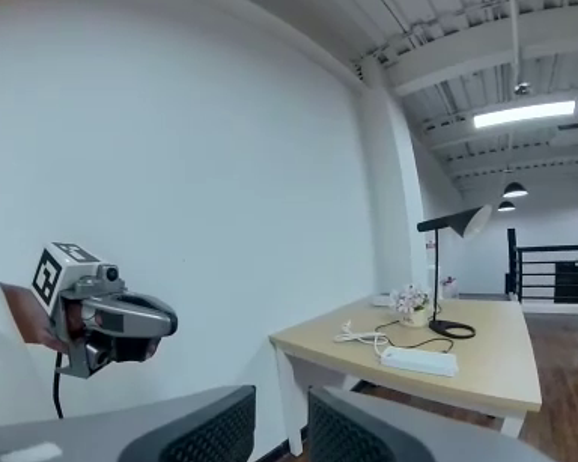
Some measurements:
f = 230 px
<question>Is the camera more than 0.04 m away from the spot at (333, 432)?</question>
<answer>Yes.</answer>
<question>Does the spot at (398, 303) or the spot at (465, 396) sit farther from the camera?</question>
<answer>The spot at (398, 303).</answer>
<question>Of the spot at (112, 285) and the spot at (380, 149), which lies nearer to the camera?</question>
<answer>The spot at (112, 285).</answer>
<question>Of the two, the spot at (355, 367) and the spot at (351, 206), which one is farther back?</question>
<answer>The spot at (351, 206).</answer>
